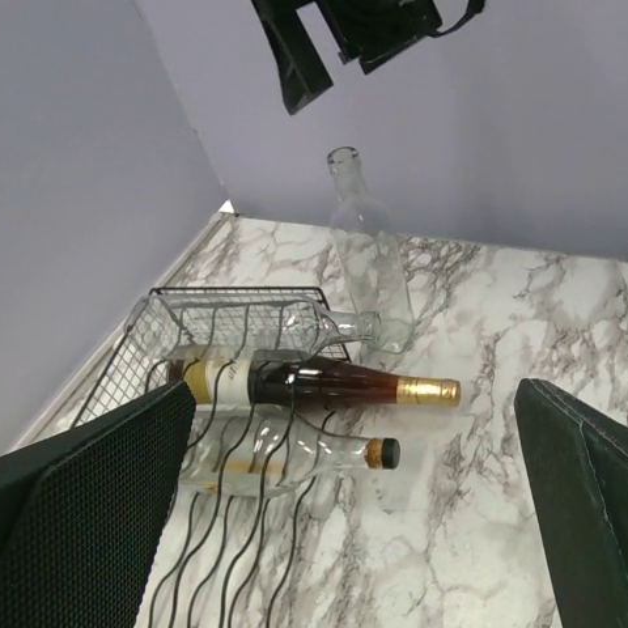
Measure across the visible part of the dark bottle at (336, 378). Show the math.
Actual size ≈ 31.2 cm
Opposite edges: (169, 376), (453, 380)
Size in the image = √((453 − 169)² + (380 − 376)²) = 284 px
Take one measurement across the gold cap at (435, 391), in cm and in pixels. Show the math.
Actual size ≈ 6.4 cm
Opposite edges: (396, 389), (459, 393)
Size in the image = √((459 − 396)² + (393 − 389)²) = 63 px
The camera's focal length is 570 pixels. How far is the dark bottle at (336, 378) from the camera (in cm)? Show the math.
Distance = focal length × actual size / size in the image = 570 × 31.2 / 284 = 62.6 cm
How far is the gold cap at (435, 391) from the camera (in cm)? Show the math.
Distance = focal length × actual size / size in the image = 570 × 6.4 / 63 = 57.9 cm
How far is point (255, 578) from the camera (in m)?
0.53
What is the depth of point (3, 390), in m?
0.69
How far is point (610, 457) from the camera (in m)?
0.09
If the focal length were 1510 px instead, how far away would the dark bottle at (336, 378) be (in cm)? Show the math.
Distance = focal length × actual size / size in the image = 1510 × 31.2 / 284 = 165.9 cm
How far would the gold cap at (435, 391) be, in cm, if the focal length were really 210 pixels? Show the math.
Distance = focal length × actual size / size in the image = 210 × 6.4 / 63 = 21.3 cm
